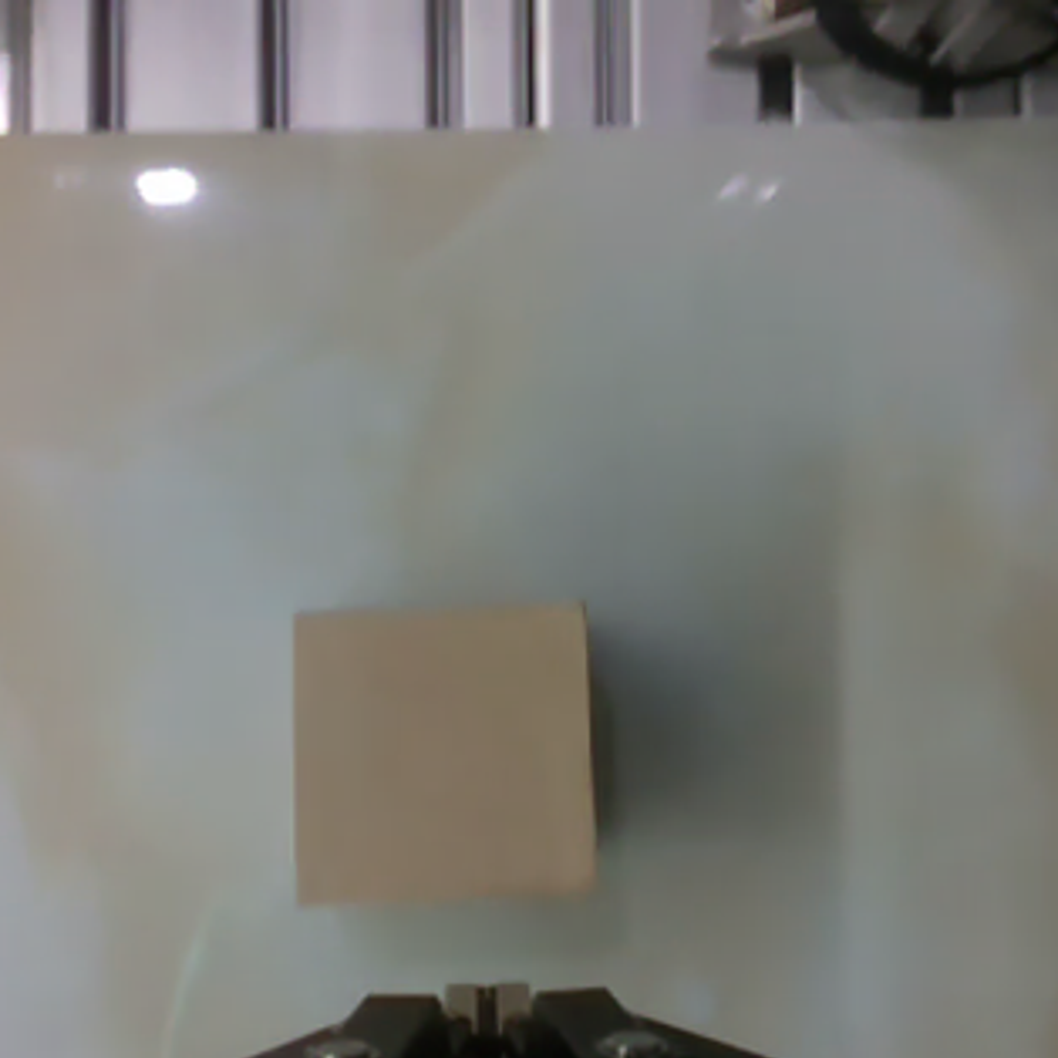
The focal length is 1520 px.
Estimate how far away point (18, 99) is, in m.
0.363
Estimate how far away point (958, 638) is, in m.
0.370
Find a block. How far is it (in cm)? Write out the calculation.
Pixel: (449, 756)
Edges: (294, 754), (601, 754)
Span in the image = 601 - 294 = 307 px
Actual span ≈ 6.0 cm
Depth = focal length * actual span / span in the image = 1520 * 6.0 / 307 = 29.7 cm
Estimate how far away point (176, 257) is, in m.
0.362
